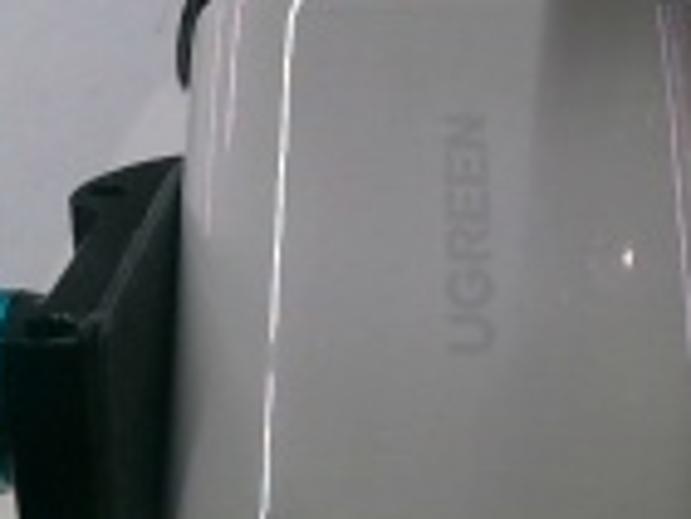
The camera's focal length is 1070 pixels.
### Where along the depth axis is the white UGREEN charger at (468, 291), counting from the camera? I need it in cm. A rough figure will do. Don't use digits.
Eight centimetres

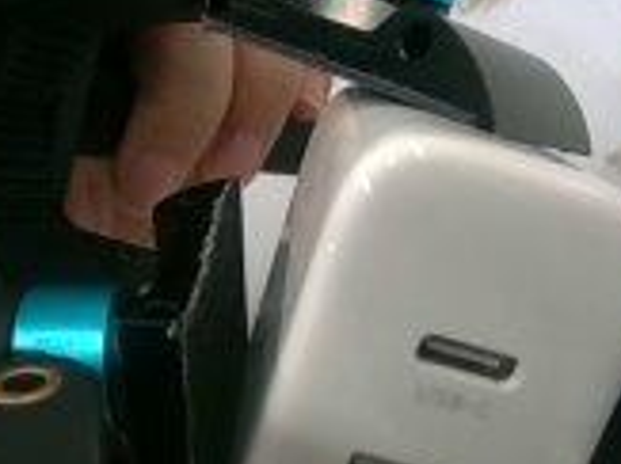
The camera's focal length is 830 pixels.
### Where along the depth axis is pixel (142, 1), counting from the camera? I need it in cm. A rough figure will do. Don't use digits.
Twelve centimetres

